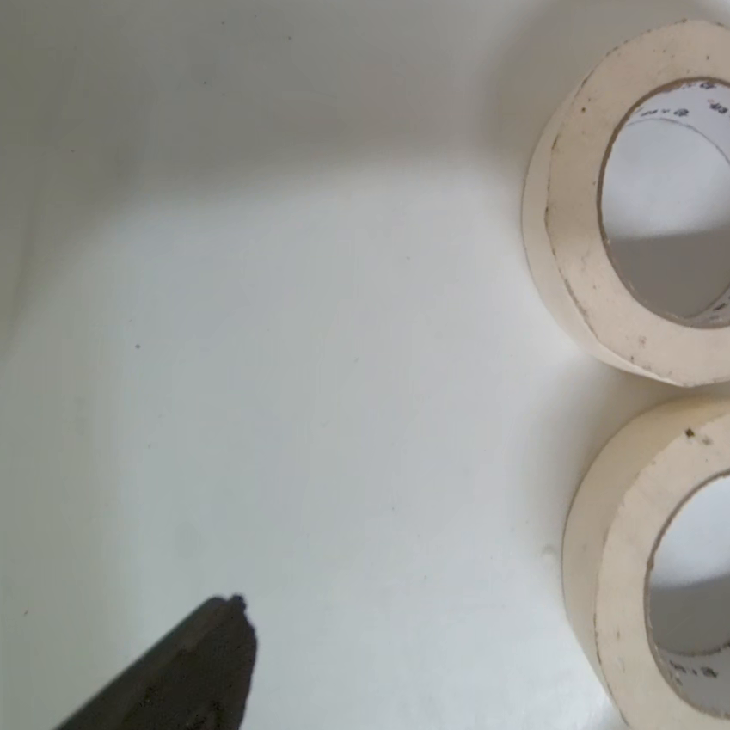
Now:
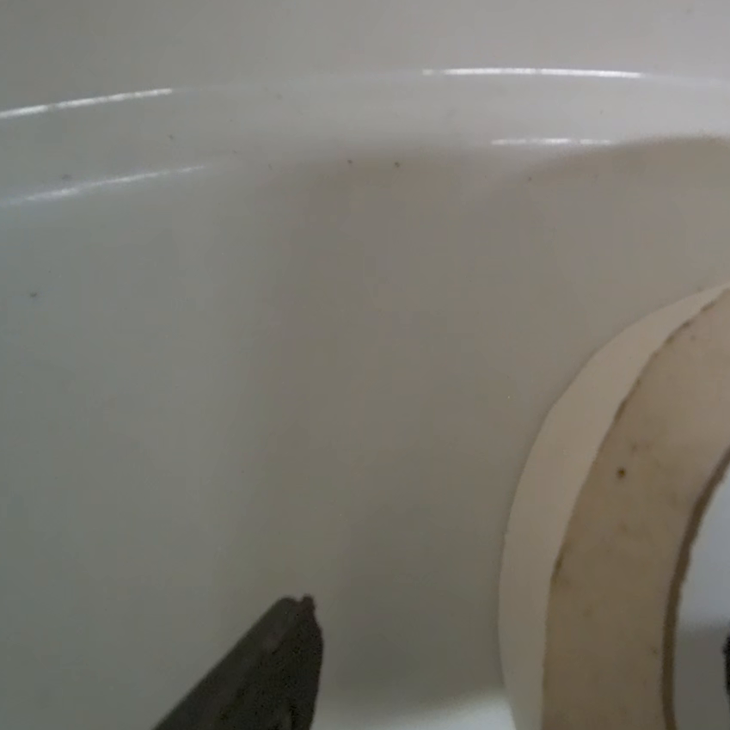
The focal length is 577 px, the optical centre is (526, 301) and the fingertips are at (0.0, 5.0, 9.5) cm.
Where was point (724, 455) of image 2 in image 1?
[630, 107]
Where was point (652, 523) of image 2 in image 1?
[595, 130]
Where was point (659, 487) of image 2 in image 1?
[600, 117]
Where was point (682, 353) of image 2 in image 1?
[612, 61]
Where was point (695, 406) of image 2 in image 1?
[617, 86]
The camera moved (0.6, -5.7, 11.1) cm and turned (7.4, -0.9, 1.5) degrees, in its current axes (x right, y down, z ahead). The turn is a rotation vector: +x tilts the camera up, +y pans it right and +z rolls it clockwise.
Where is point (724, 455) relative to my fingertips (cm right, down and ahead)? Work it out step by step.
Match in image 1: (630, 107)
Lens distortion: small, but non-square pixels can throw off triangulation
Depth: about 8.4 cm
Right of the camera: about 2.9 cm
Down from the camera: about 2.1 cm
From the fingertips = (right, down, depth) - fingertips = (2.9, 2.1, 8.4) - (0.0, 5.0, 9.5) = (2.9, -2.9, -1.1) cm
Would the fingertips close on that exact spot? no
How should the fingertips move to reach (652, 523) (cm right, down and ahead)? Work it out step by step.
Match in image 1: (595, 130)
Lens distortion: small, but non-square pixels can throw off triangulation
Depth: about 8.1 cm
Right of the camera: about 1.8 cm
Down from the camera: about 2.9 cm
From the fingertips = (right, down, depth) - fingertips = (1.8, 2.9, 8.1) - (0.0, 5.0, 9.5) = (1.8, -2.1, -1.4) cm
Would the fingertips close on that exact spot? no
